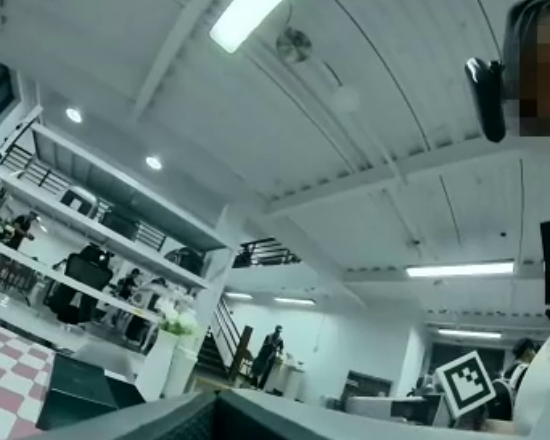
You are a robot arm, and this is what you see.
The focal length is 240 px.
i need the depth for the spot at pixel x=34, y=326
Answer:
97.1 cm
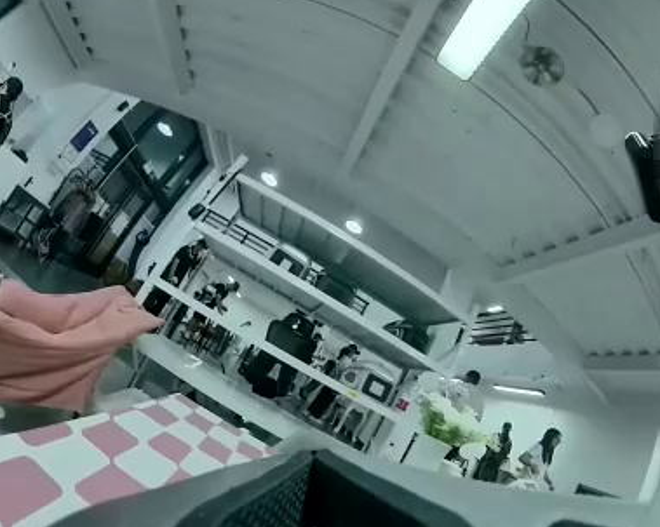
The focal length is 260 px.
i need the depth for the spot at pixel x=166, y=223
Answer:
652.2 cm
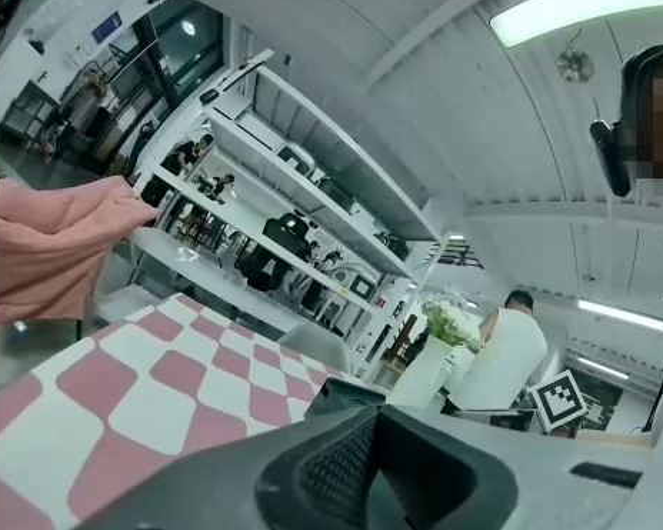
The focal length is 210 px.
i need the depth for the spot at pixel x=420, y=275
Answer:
177.5 cm
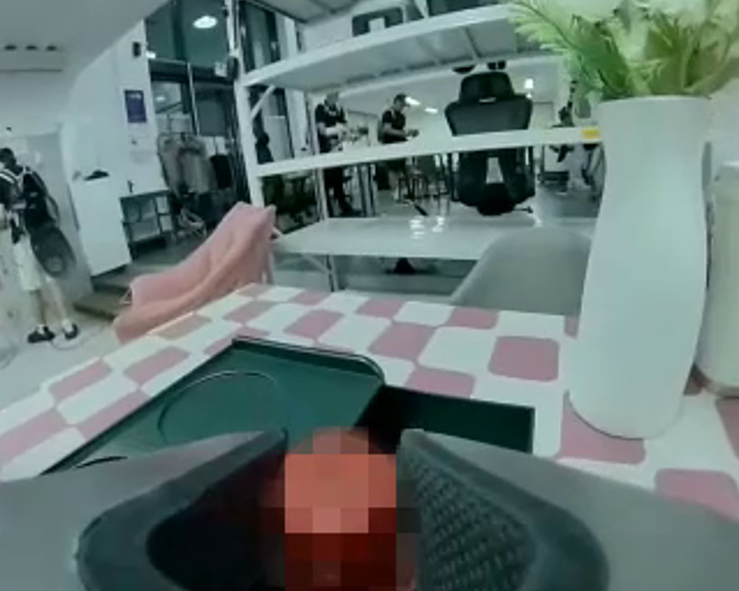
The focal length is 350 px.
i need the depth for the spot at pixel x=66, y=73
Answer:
280.0 cm
